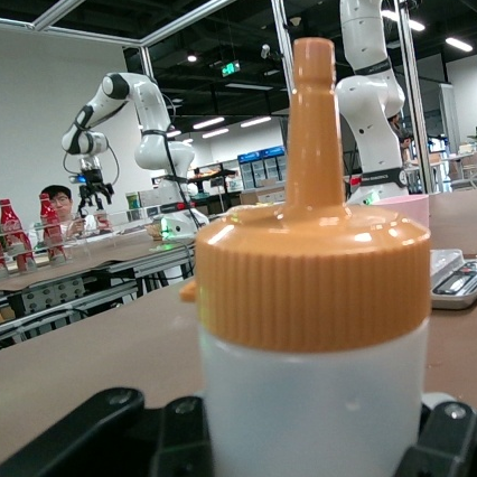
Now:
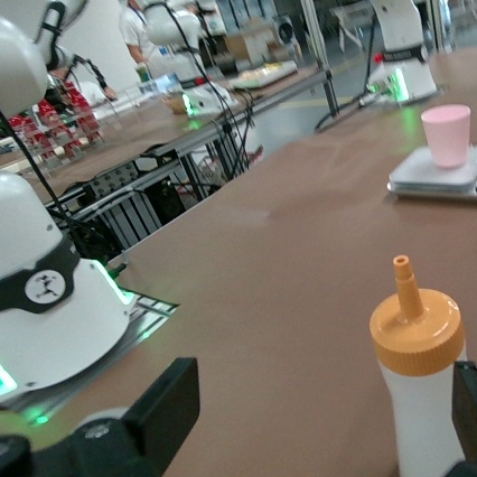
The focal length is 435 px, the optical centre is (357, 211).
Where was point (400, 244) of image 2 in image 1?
hidden
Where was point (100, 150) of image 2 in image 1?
[56, 266]
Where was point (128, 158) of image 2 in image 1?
[75, 271]
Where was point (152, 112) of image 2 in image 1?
[134, 239]
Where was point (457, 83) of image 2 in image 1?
[440, 213]
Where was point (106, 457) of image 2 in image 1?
on the gripper
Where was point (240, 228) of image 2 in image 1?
[133, 333]
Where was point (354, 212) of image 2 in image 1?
hidden
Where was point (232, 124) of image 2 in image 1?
hidden
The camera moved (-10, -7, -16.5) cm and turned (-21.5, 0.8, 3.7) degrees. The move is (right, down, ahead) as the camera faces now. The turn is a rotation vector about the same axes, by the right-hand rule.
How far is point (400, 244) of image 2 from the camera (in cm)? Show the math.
In image 1: hidden, so can't triangulate
Depth by eye ≈ 60.8 cm
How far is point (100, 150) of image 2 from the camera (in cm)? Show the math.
In image 1: (56, 266)
Lens distortion: small
Without the rotation = (56, 266) rotated by (21.5, -0.8, -3.7) degrees = (41, 120)
Parallax in x = 41 - 100 = -59 px
Pixels from centre = 41 - 357 = -316 px
Depth = (focal length * move right - pixels from centre * move ahead) / parallax = (435 * (-10) - (-316) * (-16.5)) / (-59) = (-4350 - 5214) / (-59) = -9564 / (-59) = 162.1 cm
